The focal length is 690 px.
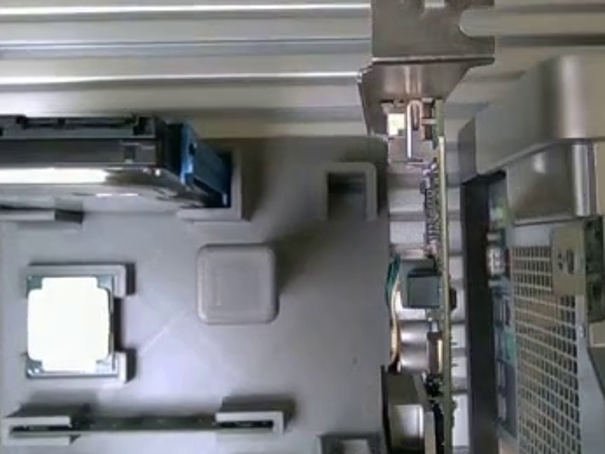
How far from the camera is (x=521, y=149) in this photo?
0.265 m

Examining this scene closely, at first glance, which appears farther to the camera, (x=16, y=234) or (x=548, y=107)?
(x=16, y=234)

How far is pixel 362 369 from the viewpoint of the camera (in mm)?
388

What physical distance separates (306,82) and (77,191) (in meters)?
0.172

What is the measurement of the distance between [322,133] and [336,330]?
0.114m

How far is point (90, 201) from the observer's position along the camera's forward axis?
0.341 m

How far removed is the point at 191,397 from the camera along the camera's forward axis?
0.391m

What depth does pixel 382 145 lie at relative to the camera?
39.4 cm

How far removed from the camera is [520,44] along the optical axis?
398mm

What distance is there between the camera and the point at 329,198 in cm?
38.1

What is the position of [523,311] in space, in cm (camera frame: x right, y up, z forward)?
(10.4, -4.0, 31.7)

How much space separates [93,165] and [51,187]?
0.098 ft

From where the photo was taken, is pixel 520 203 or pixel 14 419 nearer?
pixel 520 203

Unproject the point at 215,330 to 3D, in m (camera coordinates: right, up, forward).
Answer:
(-0.048, -0.058, 0.391)

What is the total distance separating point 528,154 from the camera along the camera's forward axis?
26.5 cm

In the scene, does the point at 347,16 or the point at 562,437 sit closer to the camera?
the point at 562,437

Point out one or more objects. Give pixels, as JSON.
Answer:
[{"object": "gpu", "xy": [429, 67]}]

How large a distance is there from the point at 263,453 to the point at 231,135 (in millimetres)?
181
